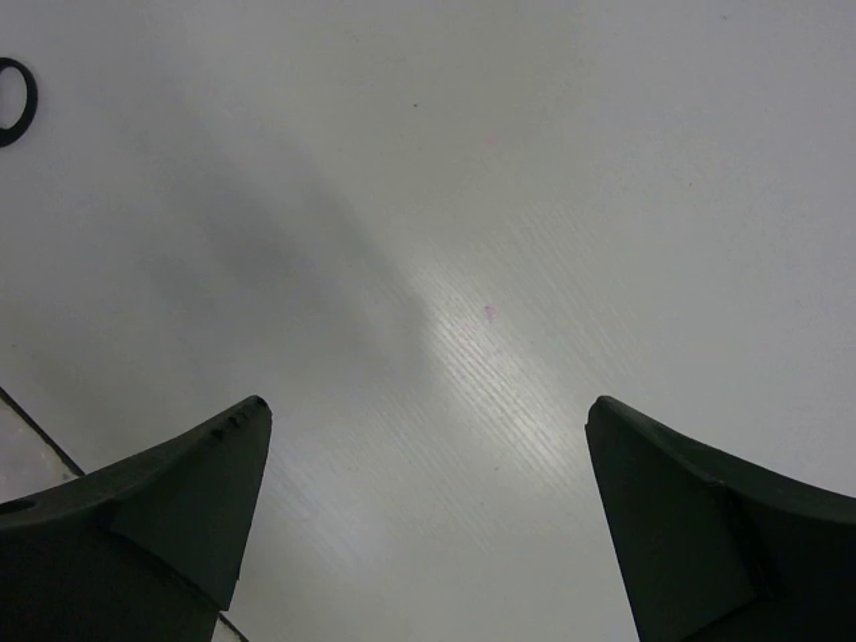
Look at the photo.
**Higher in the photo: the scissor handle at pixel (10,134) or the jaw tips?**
the scissor handle at pixel (10,134)

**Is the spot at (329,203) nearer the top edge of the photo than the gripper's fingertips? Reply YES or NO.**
YES

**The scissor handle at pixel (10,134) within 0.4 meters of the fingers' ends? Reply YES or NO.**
YES

